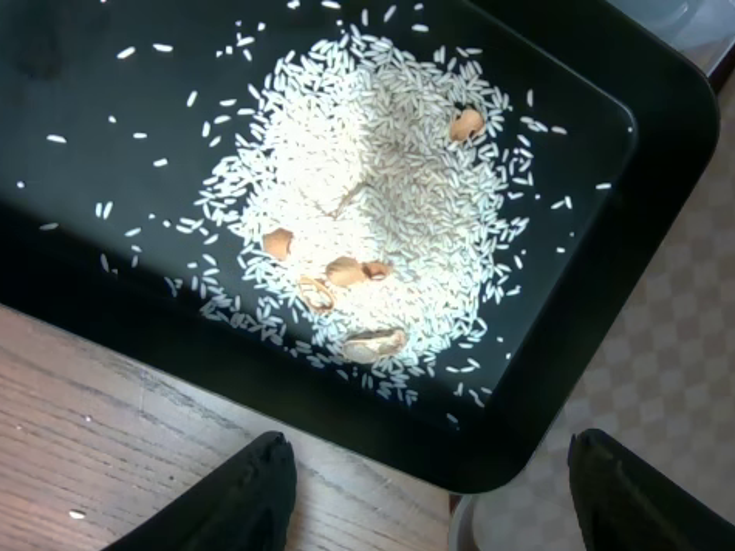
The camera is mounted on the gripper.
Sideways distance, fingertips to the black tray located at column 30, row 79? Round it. Approximately 15cm left.
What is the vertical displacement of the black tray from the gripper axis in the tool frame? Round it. You need 6cm up.
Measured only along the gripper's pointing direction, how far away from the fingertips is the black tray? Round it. Close to 13cm.
